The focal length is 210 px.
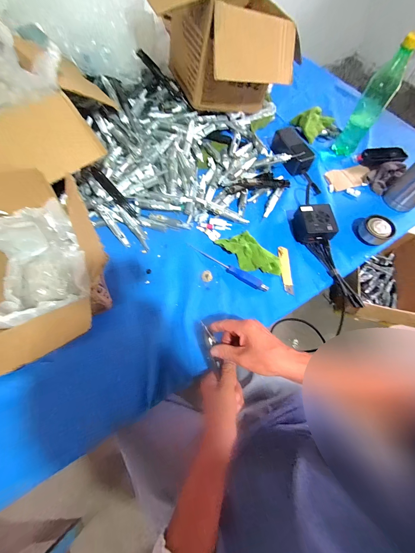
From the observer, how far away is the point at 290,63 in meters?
0.50

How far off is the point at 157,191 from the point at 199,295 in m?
0.28

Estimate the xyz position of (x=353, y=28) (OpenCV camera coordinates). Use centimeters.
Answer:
(92.2, -157.1, 135.0)

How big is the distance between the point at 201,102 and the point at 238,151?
14.9cm

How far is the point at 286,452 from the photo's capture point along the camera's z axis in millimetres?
402

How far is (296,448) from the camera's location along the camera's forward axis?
0.40 meters

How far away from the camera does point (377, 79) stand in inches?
18.60

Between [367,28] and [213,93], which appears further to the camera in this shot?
[367,28]

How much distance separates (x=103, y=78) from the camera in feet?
1.77

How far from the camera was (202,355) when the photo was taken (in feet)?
1.30

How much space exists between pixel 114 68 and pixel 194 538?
3.114ft

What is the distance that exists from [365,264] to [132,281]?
1.17 metres

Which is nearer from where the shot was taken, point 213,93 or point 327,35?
point 213,93

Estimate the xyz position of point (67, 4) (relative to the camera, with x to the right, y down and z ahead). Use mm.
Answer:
(-358, -696, 545)

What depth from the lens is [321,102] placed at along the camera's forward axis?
0.70 meters

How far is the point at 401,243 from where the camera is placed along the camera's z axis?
105.8cm

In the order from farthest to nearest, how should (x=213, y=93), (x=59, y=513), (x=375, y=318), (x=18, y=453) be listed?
(x=375, y=318) > (x=59, y=513) > (x=213, y=93) > (x=18, y=453)

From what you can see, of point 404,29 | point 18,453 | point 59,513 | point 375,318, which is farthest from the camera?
point 404,29

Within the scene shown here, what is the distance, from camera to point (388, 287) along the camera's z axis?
1.05 meters

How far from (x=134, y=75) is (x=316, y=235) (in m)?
0.63

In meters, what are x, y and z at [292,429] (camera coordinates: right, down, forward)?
(0.165, 0.296, 0.413)

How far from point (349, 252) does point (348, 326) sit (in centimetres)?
74.7

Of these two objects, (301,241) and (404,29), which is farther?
(404,29)
